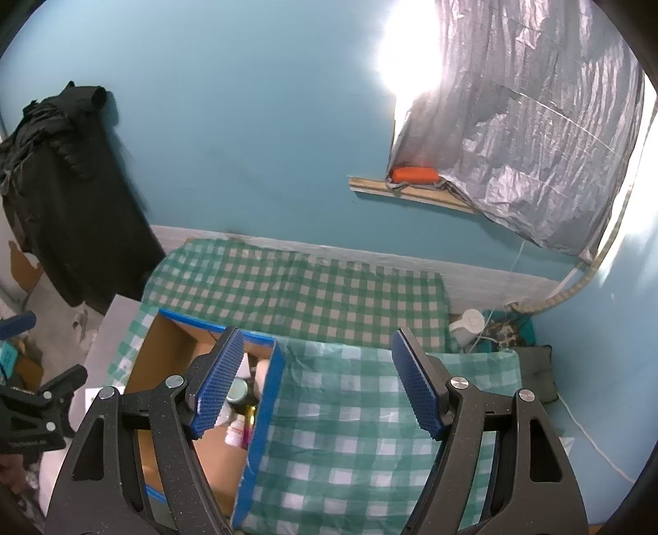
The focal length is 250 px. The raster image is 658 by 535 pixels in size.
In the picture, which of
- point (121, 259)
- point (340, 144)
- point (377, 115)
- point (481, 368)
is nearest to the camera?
point (481, 368)

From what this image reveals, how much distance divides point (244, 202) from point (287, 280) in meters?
0.331

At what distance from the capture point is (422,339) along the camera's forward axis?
0.790 meters

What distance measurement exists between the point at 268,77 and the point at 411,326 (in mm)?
892

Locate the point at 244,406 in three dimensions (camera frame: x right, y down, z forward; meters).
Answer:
(-0.116, 0.221, 0.345)

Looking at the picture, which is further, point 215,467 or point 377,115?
point 377,115

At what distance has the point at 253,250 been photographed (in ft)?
3.395

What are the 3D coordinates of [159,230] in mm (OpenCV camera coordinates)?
(-827, -186, 1129)

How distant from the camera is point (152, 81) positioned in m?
0.519

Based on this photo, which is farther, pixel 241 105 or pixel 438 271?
pixel 438 271

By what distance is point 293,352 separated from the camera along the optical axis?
0.444 m

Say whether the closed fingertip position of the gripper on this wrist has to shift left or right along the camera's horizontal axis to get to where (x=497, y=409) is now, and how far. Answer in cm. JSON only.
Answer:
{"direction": "right", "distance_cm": 6.2}

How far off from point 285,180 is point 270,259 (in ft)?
1.136

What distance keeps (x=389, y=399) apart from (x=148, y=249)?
1.302 metres

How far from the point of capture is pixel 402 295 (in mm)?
903

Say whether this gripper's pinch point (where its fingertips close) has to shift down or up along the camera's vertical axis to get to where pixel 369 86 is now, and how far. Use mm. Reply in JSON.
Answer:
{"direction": "up", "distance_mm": 480}

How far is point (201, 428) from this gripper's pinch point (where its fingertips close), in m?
0.078

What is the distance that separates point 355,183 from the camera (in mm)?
716

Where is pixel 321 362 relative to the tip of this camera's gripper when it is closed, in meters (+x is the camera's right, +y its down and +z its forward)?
(0.004, 0.136, 0.303)

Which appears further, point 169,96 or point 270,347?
point 169,96

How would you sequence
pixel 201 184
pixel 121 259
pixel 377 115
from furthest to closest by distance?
pixel 121 259, pixel 201 184, pixel 377 115

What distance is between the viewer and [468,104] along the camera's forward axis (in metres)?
0.501

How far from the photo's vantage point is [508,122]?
48.1 cm

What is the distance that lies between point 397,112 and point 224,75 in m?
0.482

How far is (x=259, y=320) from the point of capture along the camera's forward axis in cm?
84.4

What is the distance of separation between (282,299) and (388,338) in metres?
0.390

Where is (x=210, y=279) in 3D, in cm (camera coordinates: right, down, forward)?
(-44.1, 5.4, 97.2)
